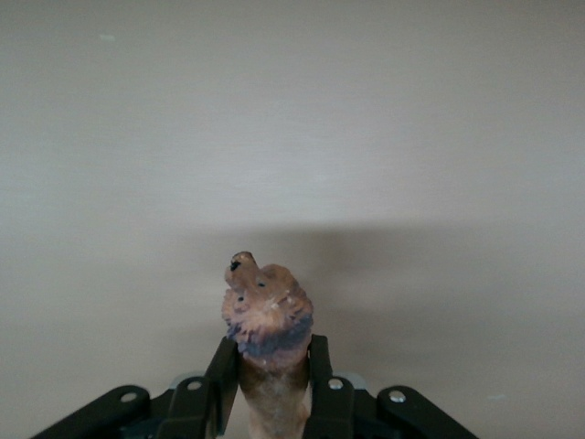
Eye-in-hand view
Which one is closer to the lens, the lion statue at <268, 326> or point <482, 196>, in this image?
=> That's the lion statue at <268, 326>.
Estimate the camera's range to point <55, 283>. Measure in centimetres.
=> 24.5 cm from the camera.
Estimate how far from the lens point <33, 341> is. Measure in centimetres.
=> 24.9 cm from the camera.
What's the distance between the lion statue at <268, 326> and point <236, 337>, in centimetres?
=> ~1.5 cm
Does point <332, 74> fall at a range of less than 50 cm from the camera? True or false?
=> True
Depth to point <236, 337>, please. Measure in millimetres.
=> It's 134 mm away.
